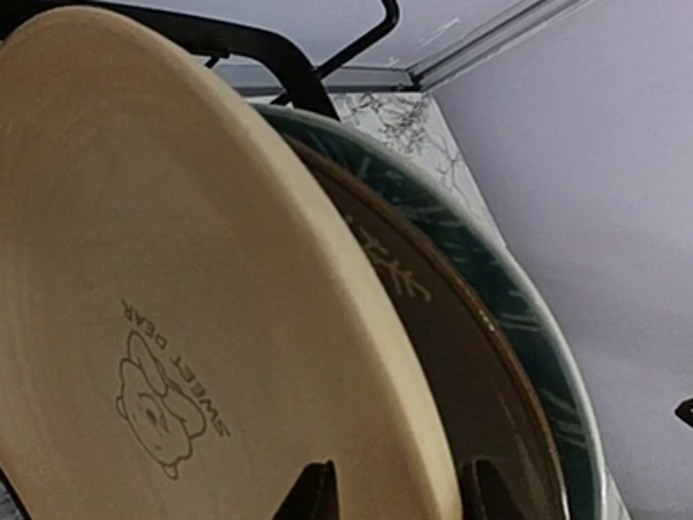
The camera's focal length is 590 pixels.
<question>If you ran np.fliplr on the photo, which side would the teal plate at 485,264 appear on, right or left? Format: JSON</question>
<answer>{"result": "left"}</answer>
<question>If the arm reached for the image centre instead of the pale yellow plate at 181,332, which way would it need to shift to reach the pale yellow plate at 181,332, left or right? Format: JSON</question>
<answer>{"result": "left"}</answer>
